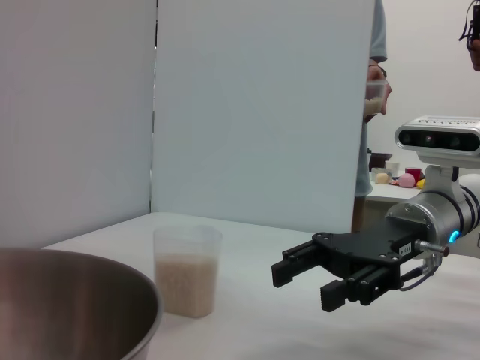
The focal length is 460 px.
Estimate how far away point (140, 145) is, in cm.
85.2
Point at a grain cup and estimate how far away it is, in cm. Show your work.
Location: (187, 271)
Edges: (187, 226), (187, 316)
Span in the image = 316 - 226 = 90 px
Actual span ≈ 8.7 cm
Depth = focal length * actual span / span in the image = 460 * 8.7 / 90 = 44.5 cm
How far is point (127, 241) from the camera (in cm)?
68.5
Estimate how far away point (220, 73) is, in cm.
83.0
